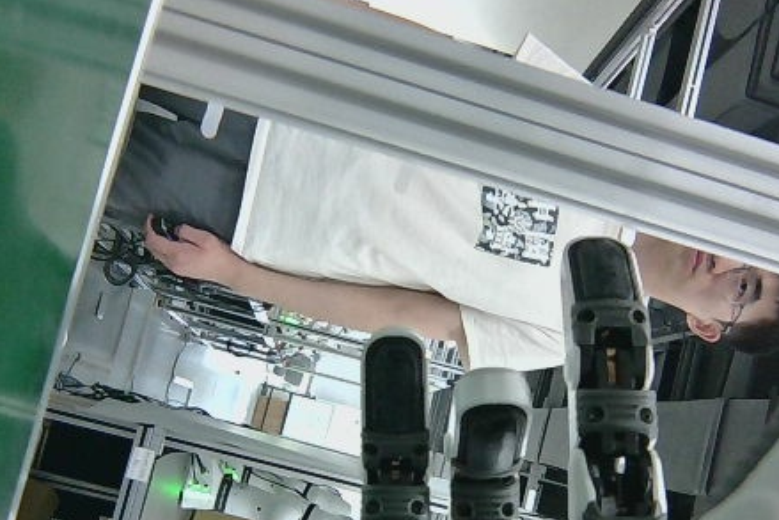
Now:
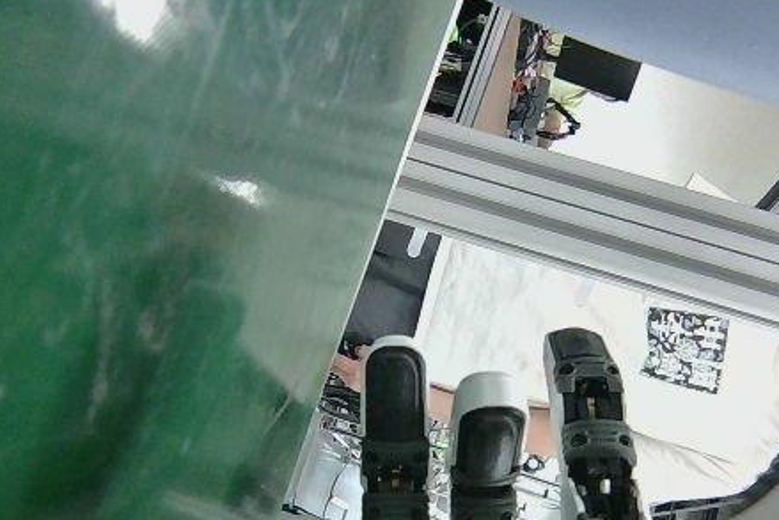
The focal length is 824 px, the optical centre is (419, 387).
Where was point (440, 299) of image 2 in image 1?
[265, 172]
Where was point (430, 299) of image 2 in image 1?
[253, 172]
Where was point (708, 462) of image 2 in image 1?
[542, 333]
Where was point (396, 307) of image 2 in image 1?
[217, 181]
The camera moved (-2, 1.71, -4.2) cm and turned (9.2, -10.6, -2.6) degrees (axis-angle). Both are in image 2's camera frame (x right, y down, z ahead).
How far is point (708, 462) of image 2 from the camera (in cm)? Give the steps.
In image 1: (542, 333)
Lens distortion: small
Corrected for the turn = (542, 333) rotated by (-9.2, 10.6, 2.6) degrees = (704, 476)
Shift in y = 476 - 462 = 14 px
Pixels from centre = 476 - 387 = 89 px
Depth = (focal length * move down - pixels from centre * move ahead) / shift = (824 * 1.71 - 89 * (-4.2)) / 14 = (1409.04 - (-373.8)) / 14 = 1782.84 / 14 = 127.3 cm
